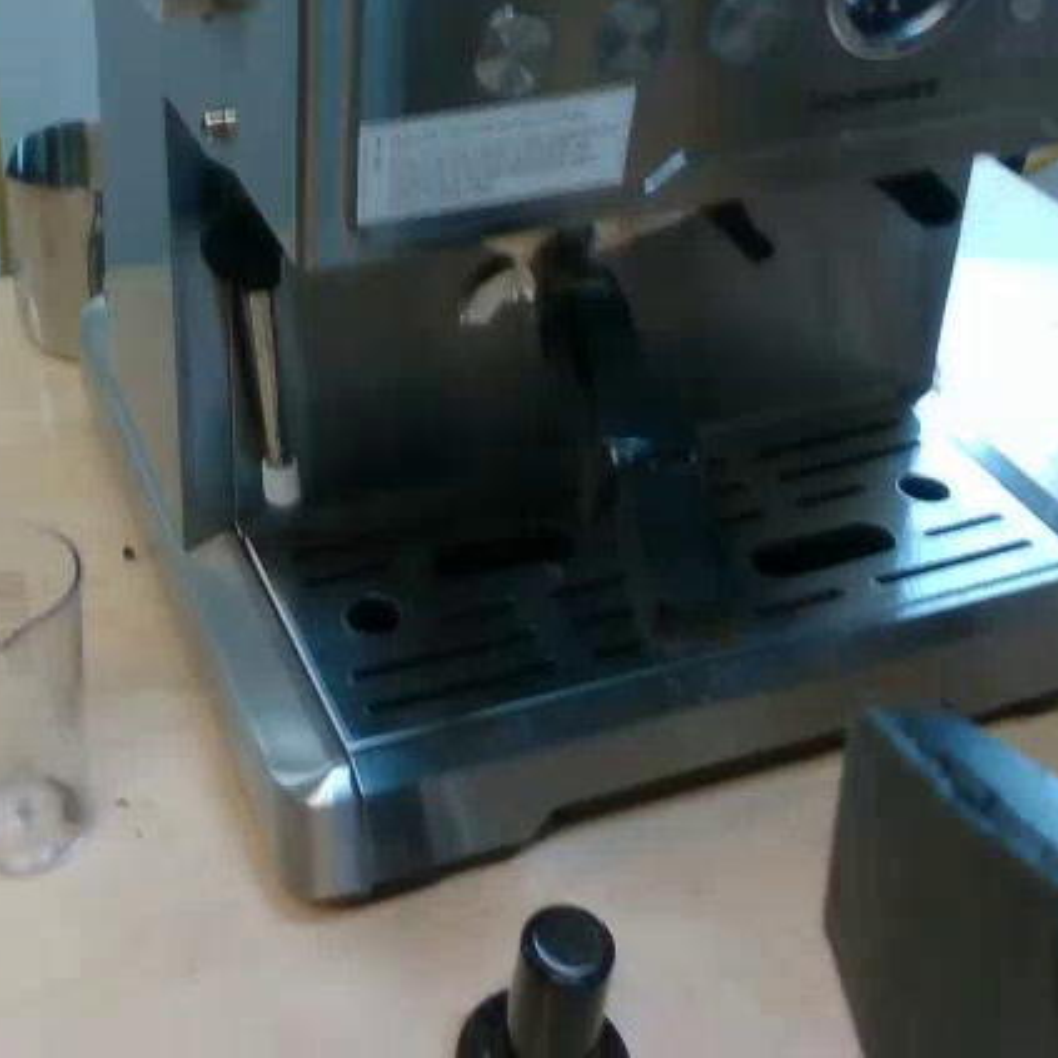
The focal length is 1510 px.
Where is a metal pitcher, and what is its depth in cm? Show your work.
Location: (53, 233)
Edge pixels: (49, 125), (60, 357)
Span in pixels = sqrt((60 - 49)**2 + (357 - 125)**2) = 232 px
Real span ~ 10.6 cm
Depth = focal length * real span / span in pixels = 1510 * 10.6 / 232 = 69.0 cm
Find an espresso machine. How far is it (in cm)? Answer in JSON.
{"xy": [596, 356], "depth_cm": 37.4}
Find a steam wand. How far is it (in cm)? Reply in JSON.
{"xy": [263, 396], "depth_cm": 49.0}
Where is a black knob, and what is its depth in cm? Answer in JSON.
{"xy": [551, 984], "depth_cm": 38.5}
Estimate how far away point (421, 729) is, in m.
0.464
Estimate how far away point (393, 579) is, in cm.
51.6
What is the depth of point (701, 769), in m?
0.526
